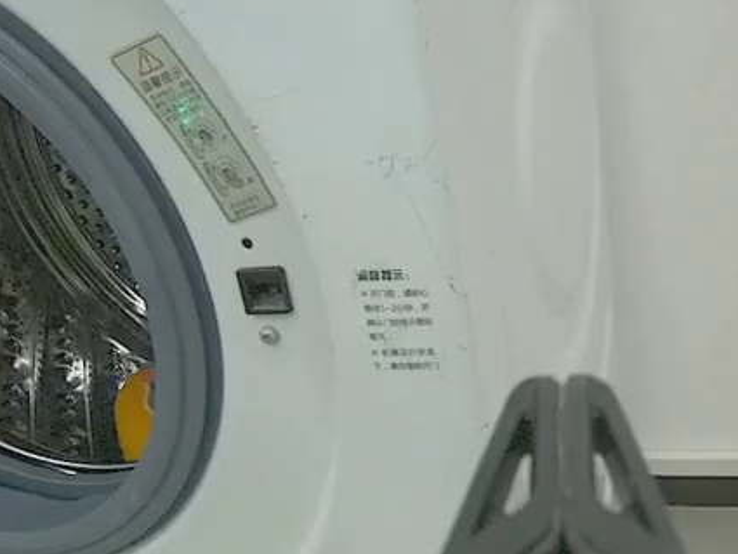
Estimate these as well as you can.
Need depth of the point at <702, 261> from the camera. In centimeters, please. 81.1 cm
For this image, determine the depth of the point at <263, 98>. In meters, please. 0.345 m
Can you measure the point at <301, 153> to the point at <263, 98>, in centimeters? 2.4 cm
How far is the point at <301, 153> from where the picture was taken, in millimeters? 347 mm
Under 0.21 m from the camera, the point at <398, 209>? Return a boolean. false
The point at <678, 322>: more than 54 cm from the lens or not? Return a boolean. true
